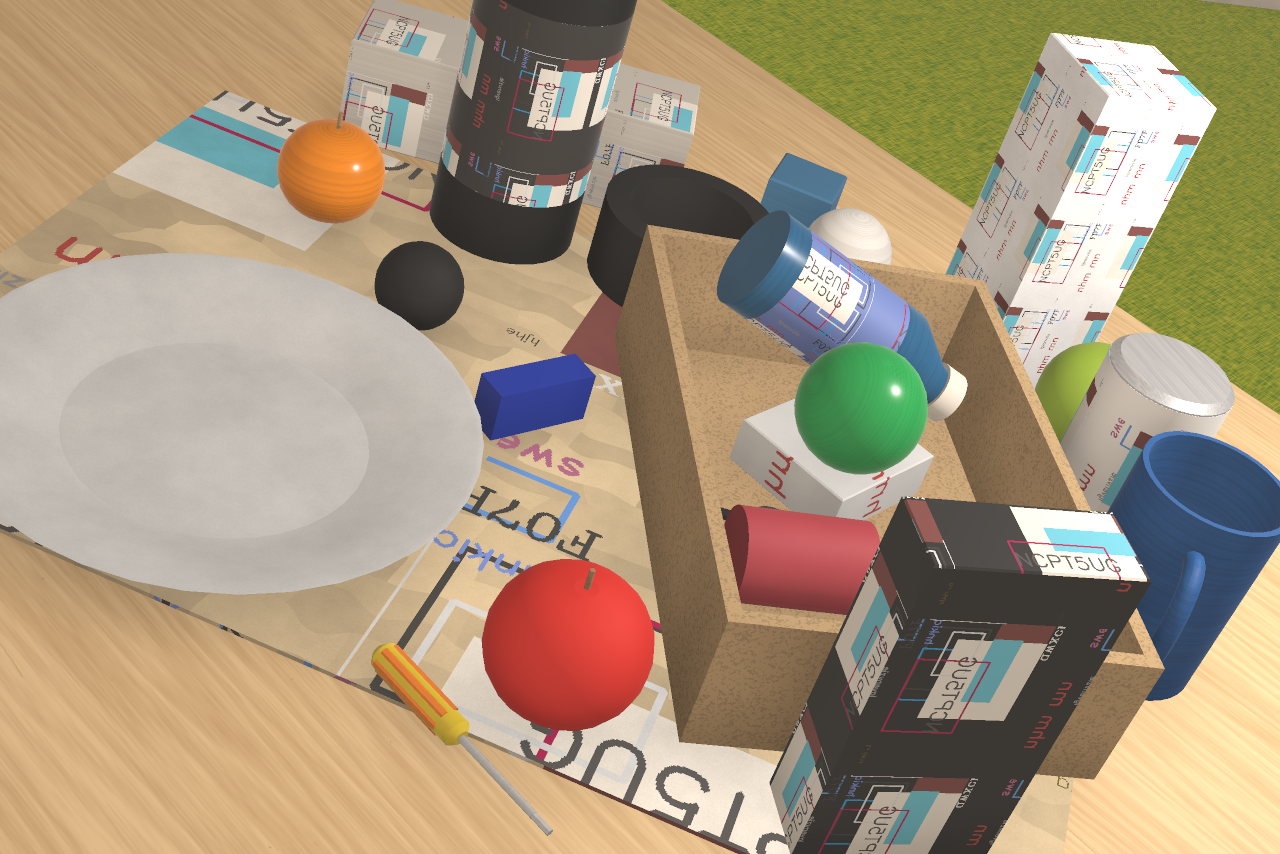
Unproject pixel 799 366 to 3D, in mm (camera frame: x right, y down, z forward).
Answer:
(93, -35, 978)

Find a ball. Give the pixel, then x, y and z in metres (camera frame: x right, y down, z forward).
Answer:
(420, 284), at (-0.115, -0.075, 0.882)

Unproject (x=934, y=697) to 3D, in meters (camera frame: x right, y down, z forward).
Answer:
(0.113, 0.103, 0.644)

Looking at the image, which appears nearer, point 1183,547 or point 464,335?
point 1183,547

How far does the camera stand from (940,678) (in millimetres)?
637

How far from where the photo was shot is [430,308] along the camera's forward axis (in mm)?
887

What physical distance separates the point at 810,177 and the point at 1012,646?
0.512 m

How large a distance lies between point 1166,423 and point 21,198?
616 millimetres

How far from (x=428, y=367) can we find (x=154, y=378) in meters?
0.134

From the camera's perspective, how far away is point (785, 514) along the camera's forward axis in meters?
0.792

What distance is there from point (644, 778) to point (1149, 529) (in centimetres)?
26.6

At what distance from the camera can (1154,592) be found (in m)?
0.792

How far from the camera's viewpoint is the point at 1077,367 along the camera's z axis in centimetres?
94.9

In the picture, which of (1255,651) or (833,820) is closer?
(833,820)

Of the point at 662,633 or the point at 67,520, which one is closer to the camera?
the point at 67,520

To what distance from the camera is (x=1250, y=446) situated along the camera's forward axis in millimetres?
1048

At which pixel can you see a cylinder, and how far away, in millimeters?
(799, 558), 780 millimeters

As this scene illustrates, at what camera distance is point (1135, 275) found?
2843 millimetres

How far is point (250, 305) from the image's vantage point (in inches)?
34.35
